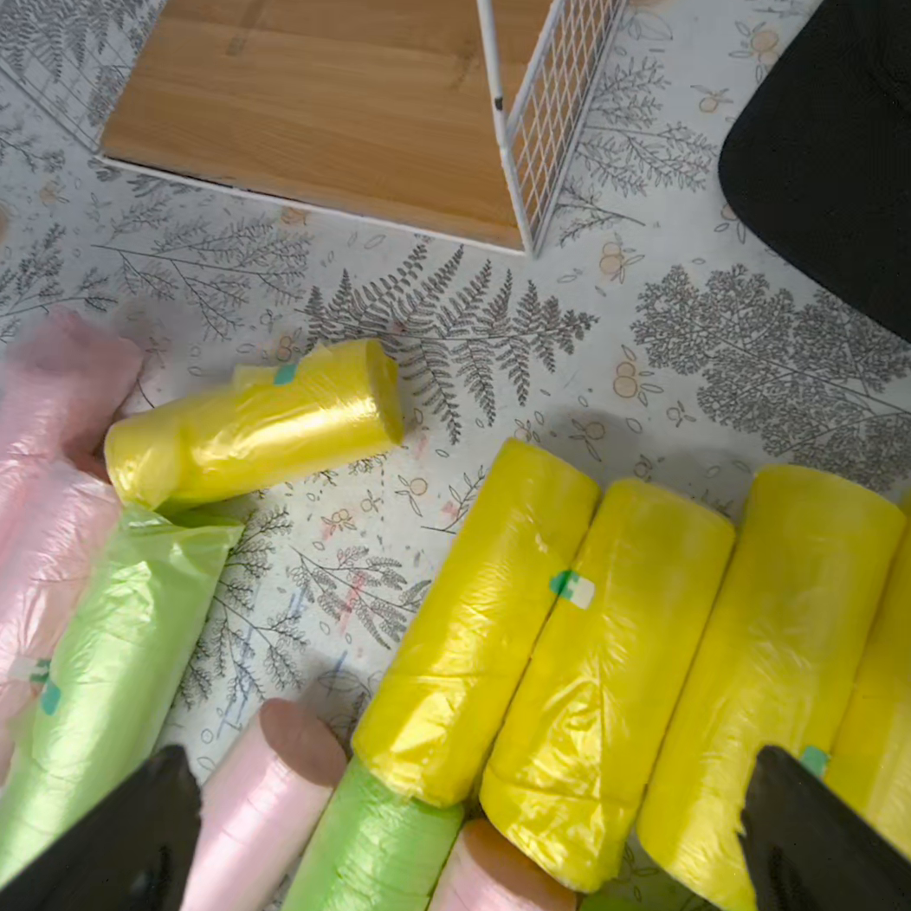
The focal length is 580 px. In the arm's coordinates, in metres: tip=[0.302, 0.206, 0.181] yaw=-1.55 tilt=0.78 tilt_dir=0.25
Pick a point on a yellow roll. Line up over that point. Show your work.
Yellow roll: at (578, 739)
Going straight down, the gripper lands at: (548, 700)
Gap right in the picture ≈ 0.011 m
Gap up in the picture ≈ -0.011 m
Picture right, in the arm's axes = (cos(yaw), sin(yaw)) = (cos(-1.55), sin(-1.55)) = (0.021, -1.000)
Picture up, in the arm's axes = (-sin(yaw), cos(yaw)) = (1.000, 0.021)
Move = gap right × picture right + gap up × picture up = 0.011 × (0.021, -1.000) + (-0.011) × (1.000, 0.021) = (-0.011, -0.011) m
New position = tip + move = (0.302, 0.206) + (-0.011, -0.011) = (0.291, 0.195) m
Length of the move = √((-0.011)² + (-0.011)²) = 0.016 m
Lined up before moving (within 0.02 m)? 0.016 < 0.02, so yes
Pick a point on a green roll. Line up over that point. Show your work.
Green roll: at (93, 721)
Going straight down, the gripper lands at: (548, 700)
Gap right in the picture ≈ -0.193 m
Gap up in the picture ≈ -0.013 m
Picture right, in the arm's axes = (cos(yaw), sin(yaw)) = (cos(-1.55), sin(-1.55)) = (0.021, -1.000)
Picture up, in the arm's axes = (-sin(yaw), cos(yaw)) = (1.000, 0.021)
Move = gap right × picture right + gap up × picture up = -0.193 × (0.021, -1.000) + (-0.013) × (1.000, 0.021) = (-0.017, 0.193) m
New position = tip + move = (0.302, 0.206) + (-0.017, 0.193) = (0.285, 0.399) m
Length of the move = √((-0.017)² + 0.193²) = 0.194 m
Lined up before moving (within 0.02 m)? 0.194 ≥ 0.02, so no
